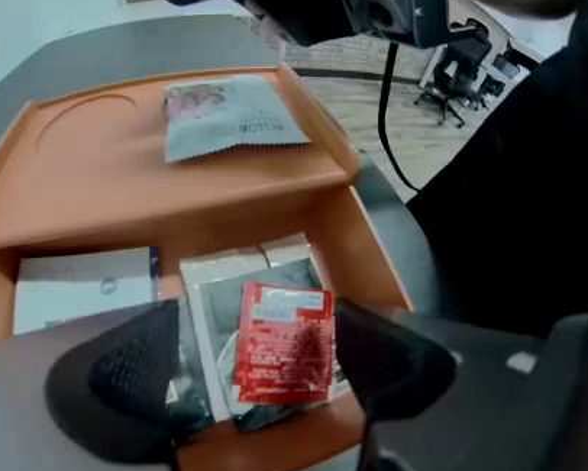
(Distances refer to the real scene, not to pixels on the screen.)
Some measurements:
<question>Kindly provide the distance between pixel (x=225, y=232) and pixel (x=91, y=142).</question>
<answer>10.9 cm</answer>
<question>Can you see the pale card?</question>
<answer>yes</answer>
